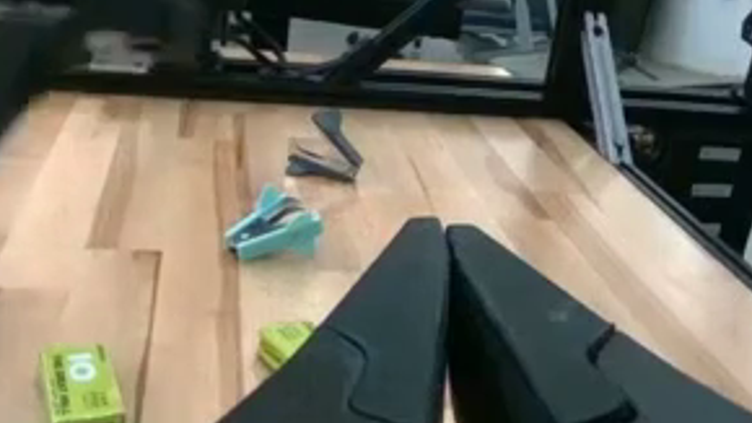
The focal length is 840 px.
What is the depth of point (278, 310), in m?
0.46
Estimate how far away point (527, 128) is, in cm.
76.4
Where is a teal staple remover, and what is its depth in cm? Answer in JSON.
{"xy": [283, 229], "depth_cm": 51.5}
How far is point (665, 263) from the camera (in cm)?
54.7
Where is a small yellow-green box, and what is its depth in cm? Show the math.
Location: (76, 367)
Opposite edges: (45, 389), (117, 389)
Size in pixels = 117 - 45 = 72 px
Real size ~ 3.1 cm
Distance = focal length * real size / size in pixels = 840 * 3.1 / 72 = 36.2 cm
